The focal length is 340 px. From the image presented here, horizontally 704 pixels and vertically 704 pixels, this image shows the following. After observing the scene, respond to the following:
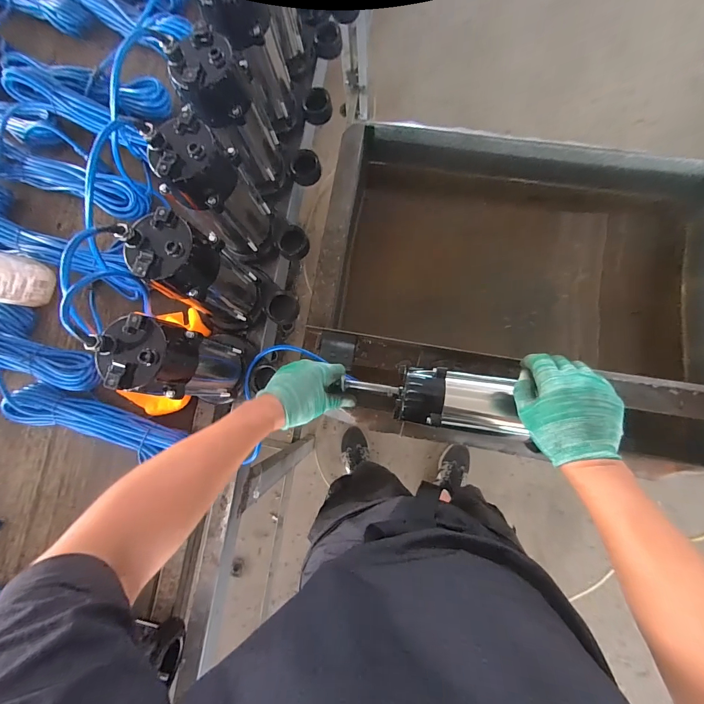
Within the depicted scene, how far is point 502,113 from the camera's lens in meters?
1.49

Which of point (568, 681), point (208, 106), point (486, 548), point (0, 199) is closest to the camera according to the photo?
point (568, 681)

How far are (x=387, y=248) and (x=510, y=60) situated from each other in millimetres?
1380

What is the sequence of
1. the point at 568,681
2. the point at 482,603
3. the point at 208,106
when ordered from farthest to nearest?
the point at 208,106 → the point at 482,603 → the point at 568,681

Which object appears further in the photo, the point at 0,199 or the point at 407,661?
the point at 0,199

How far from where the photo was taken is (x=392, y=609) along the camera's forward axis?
0.889 feet

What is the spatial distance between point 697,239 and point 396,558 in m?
0.83

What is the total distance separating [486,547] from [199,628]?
483 mm

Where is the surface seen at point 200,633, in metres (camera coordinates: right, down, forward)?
(-0.241, 0.446, 0.537)

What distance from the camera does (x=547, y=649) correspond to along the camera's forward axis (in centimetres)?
23.8

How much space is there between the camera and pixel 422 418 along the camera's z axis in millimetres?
494

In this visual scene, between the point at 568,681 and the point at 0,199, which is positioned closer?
the point at 568,681

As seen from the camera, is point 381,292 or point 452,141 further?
point 381,292

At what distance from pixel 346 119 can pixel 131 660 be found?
5.725 ft

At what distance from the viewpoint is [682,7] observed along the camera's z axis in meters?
1.43

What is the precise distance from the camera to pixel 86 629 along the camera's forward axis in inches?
8.61

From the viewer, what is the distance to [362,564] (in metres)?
0.32

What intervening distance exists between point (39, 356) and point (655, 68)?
2.31m

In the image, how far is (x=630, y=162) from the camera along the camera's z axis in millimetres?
645

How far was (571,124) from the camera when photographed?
141.8cm

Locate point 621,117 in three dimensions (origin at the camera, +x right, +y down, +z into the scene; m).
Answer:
(1.185, -1.030, 1.486)

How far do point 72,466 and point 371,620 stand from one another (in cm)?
61.6

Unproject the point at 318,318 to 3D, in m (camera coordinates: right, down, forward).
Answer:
(-0.062, -0.061, 0.618)
